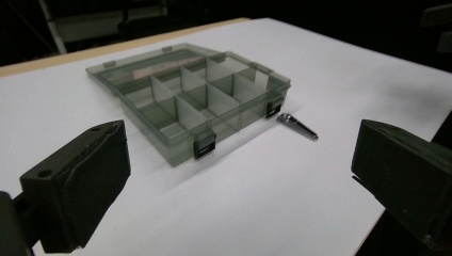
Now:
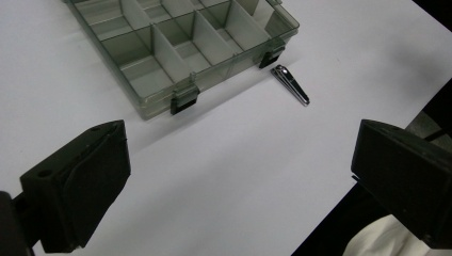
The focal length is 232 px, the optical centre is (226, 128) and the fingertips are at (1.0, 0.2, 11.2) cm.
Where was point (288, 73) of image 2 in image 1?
[291, 118]
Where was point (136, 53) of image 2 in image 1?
[165, 123]
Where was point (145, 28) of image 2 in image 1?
[170, 99]
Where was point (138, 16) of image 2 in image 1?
[164, 94]
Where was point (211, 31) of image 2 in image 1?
[220, 94]
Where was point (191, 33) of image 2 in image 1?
[206, 103]
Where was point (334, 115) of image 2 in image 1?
[345, 145]
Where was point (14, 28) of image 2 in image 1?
[79, 120]
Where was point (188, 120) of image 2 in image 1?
[210, 163]
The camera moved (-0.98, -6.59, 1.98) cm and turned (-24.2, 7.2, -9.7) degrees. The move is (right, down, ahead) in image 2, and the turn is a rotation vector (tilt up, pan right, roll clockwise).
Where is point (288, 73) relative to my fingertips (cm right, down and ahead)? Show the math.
Match in image 1: (291, 118)
Lens distortion: small
Without the rotation = (291, 118) rotated by (24.2, -7.2, 9.7) degrees = (275, 24)
Shift in y = 24 - 73 = -49 px
Pixels from centre = 24 - 128 = -104 px
Depth = (focal length × move down - pixels from centre × move ahead) / shift = (232 × (-6.59) - (-104) × 1.98) / (-49) = (-1528.88 - (-205.92)) / (-49) = -1322.96 / (-49) = 27.0 cm
Right of the camera = (x - centre x) × depth / focal length = (288 - 226) × 27.0 / 232 = 7.2 cm
Down from the camera = (y - centre y) × depth / focal length = (73 - 128) × 27.0 / 232 = -6.4 cm
Offset = (right, down, depth) - fingertips = (7.2, -6.4, 27.0) - (1.0, 0.2, 11.2) = (6.2, -6.6, 15.8) cm
If I closed now, would that point be between the fingertips? no
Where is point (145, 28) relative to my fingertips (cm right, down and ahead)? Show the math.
Match in image 1: (170, 99)
Lens distortion: small
Without the rotation = (170, 99) rotated by (24.2, -7.2, 9.7) degrees = (141, -32)
Shift in y = -32 - 28 = -60 px
Pixels from centre = -32 - 128 = -160 px
Depth = (focal length × move down - pixels from centre × move ahead) / shift = (232 × (-6.59) - (-160) × 1.98) / (-60) = (-1528.88 - (-316.8)) / (-60) = -1212.08 / (-60) = 20.2 cm
Right of the camera = (x - centre x) × depth / focal length = (145 - 226) × 20.2 / 232 = -7.1 cm
Down from the camera = (y - centre y) × depth / focal length = (28 - 128) × 20.2 / 232 = -8.7 cm
Offset = (right, down, depth) - fingertips = (-7.1, -8.7, 20.2) - (1.0, 0.2, 11.2) = (-8.1, -8.9, 9.0) cm
If I closed now, would that point be between the fingertips? no
